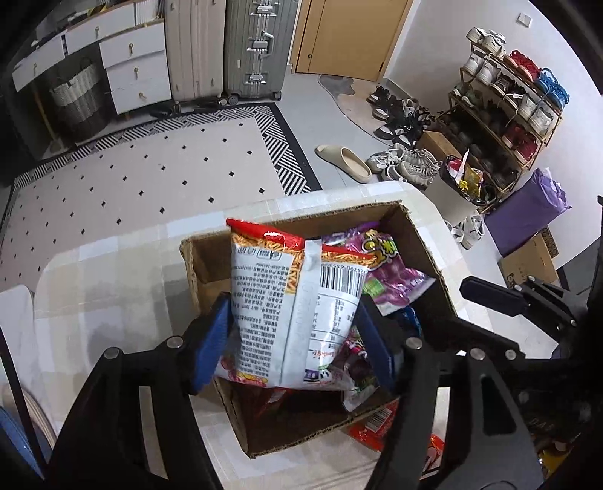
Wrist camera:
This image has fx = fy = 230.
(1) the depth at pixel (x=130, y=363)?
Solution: ~6.6 centimeters
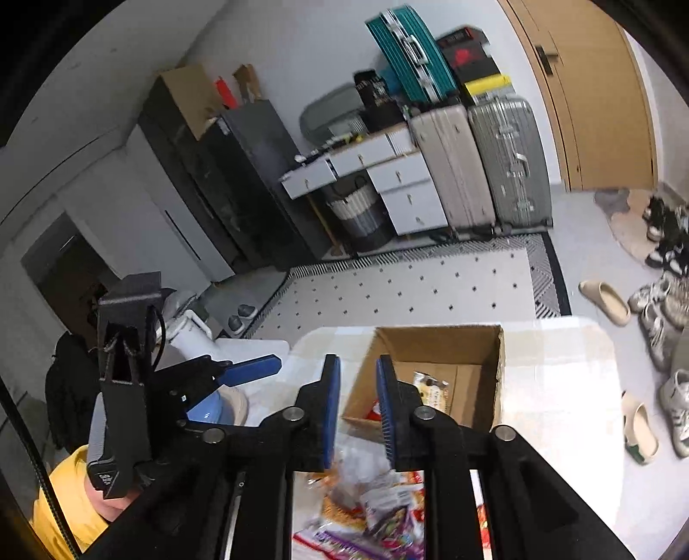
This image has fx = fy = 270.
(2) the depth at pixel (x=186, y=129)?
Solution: ~175.4 centimeters
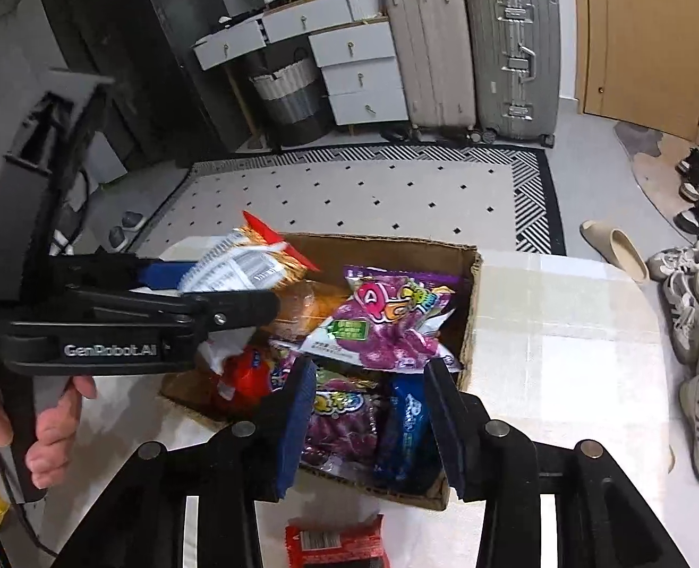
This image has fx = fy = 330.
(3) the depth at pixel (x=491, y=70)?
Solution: ~104.6 centimeters
